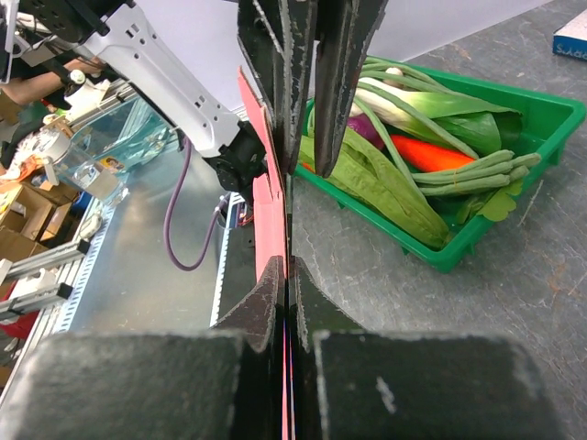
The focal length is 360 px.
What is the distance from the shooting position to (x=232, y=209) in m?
0.653

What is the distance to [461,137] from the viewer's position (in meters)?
0.435

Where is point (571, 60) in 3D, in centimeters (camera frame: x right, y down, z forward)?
(39.1, -22.3, 49.5)

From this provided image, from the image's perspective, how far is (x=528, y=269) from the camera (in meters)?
0.375

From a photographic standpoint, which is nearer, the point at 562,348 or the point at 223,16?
the point at 562,348

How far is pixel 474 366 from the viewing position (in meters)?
0.032

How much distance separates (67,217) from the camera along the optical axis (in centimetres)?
260.3

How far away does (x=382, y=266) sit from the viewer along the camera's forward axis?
456 mm

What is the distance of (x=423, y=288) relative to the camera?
416 millimetres

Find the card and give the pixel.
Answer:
(267, 203)

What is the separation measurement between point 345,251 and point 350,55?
0.383m

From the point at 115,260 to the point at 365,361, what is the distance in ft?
2.587

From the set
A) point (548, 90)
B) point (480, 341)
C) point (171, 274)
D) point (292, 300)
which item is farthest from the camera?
point (171, 274)

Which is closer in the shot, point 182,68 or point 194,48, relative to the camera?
point 182,68

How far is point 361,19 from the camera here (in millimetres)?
123

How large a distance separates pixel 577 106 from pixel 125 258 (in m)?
0.752

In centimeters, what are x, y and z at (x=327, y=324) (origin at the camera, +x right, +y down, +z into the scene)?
(0.8, 2.3, 8.1)

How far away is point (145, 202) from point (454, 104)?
0.651 m
